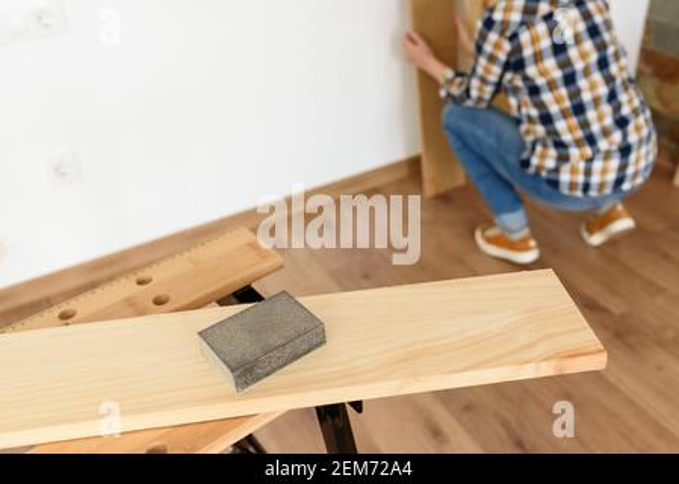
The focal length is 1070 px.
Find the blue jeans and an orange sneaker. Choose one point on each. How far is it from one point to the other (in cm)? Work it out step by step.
Blue jeans: at (502, 170), depth ≈ 307.2 cm
Orange sneaker: at (507, 245), depth ≈ 321.5 cm
Gap in the image plane ≈ 22.1 cm
Depth gap = 321.5 − 307.2 = 14.3 cm
Straight-line distance = √(gap in the image plane² + depth gap²) = √(22.1² + 14.3²) = 26.3 cm
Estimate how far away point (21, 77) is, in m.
2.882
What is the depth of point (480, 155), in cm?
316.9
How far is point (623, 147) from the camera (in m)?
2.825
